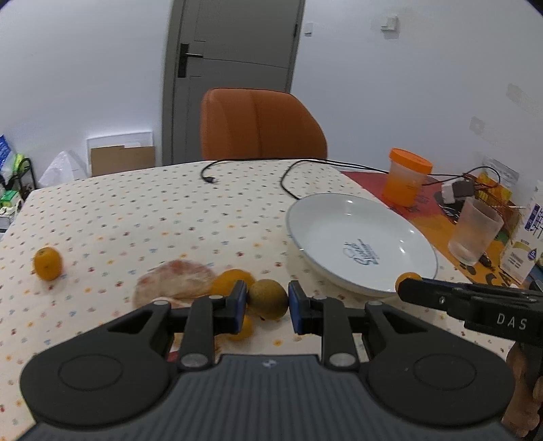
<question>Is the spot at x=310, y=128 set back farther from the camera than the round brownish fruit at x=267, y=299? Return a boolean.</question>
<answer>True</answer>
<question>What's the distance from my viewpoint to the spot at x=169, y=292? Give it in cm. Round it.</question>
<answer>22</answer>
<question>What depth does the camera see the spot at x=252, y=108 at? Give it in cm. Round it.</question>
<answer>69</answer>
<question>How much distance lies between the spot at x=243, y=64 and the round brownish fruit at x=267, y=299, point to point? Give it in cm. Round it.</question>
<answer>172</answer>
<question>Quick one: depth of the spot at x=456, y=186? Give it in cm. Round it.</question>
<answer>54</answer>
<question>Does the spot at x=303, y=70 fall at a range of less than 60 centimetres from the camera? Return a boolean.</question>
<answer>False</answer>
